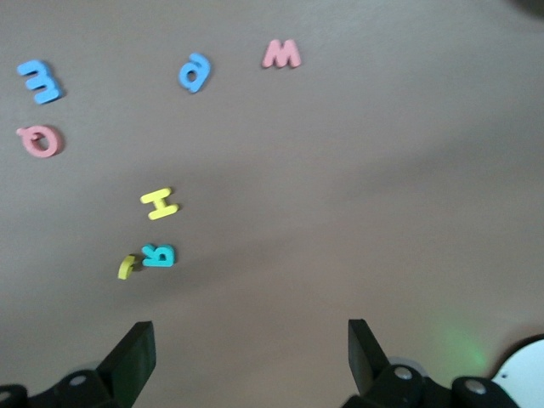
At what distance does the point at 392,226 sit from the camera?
1.290 ft

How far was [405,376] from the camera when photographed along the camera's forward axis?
10.2cm

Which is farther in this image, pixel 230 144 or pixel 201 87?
pixel 230 144

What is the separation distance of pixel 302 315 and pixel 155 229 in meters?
0.21

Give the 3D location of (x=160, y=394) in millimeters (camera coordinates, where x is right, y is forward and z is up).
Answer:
(-161, 461, -268)

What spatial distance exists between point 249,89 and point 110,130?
0.15m

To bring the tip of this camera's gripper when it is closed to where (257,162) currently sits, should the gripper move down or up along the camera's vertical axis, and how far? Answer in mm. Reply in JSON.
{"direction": "up", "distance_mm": 106}

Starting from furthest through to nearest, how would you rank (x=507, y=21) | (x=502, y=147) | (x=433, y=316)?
(x=433, y=316) > (x=502, y=147) > (x=507, y=21)

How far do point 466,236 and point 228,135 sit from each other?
1.024 ft

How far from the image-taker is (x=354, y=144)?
0.36 meters

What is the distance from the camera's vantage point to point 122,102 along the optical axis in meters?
0.33

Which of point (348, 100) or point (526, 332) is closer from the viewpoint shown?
point (348, 100)

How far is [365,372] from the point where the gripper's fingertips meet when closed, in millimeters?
61

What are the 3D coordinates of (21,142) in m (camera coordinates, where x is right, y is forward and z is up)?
(-0.259, 0.334, 0.065)

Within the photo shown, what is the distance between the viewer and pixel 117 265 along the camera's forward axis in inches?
15.29

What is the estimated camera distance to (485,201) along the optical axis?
389 millimetres

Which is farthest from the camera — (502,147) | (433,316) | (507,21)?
(433,316)

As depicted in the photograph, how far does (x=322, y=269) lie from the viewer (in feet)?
1.34

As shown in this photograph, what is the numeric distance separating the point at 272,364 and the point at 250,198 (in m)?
0.24

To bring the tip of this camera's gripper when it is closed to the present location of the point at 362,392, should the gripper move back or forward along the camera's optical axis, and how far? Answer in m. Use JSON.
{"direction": "back", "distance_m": 0.031}

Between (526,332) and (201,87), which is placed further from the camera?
(526,332)

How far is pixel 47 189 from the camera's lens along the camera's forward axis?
35.2 centimetres

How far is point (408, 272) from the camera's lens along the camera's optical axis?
0.42 m

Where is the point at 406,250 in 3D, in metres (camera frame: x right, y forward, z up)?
(0.164, 0.405, -0.056)

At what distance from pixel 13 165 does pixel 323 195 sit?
333mm

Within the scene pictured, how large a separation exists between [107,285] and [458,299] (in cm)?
45.0

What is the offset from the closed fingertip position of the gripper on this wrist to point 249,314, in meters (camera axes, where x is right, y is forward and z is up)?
(-0.021, 0.260, -0.080)
